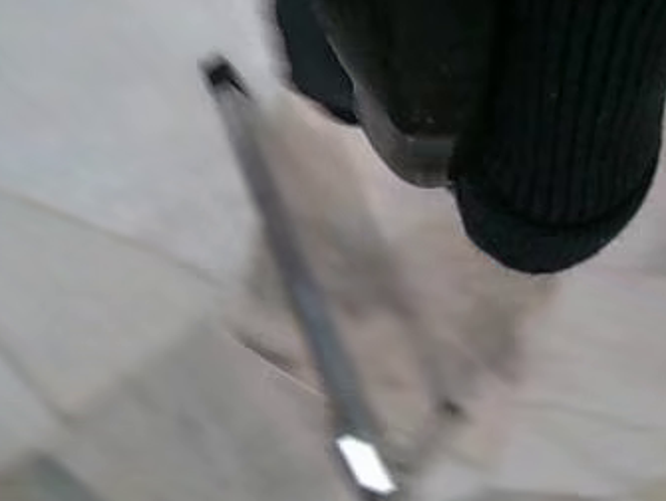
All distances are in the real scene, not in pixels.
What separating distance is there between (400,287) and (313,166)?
0.501 feet

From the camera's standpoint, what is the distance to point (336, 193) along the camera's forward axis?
75.8 cm

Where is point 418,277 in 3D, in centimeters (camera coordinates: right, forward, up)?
(8.7, 79.4, -2.7)

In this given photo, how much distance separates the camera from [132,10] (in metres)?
0.682

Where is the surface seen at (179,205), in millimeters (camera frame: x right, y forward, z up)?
(-138, 769, 42)

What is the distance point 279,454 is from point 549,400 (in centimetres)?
30.2

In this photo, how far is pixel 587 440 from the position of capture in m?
0.888

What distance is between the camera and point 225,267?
0.795 meters

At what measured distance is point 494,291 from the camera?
802 millimetres

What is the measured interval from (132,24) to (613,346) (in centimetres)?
57.1

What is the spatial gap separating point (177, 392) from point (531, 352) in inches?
14.62

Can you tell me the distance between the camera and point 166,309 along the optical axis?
815mm

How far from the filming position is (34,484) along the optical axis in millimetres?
894

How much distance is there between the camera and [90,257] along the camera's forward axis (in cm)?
79.5

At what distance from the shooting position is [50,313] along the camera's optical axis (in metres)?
0.820

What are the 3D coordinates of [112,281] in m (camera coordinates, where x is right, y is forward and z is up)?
(-0.208, 0.805, -0.029)

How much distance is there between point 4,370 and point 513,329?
514 mm

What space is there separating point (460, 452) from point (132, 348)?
0.369m
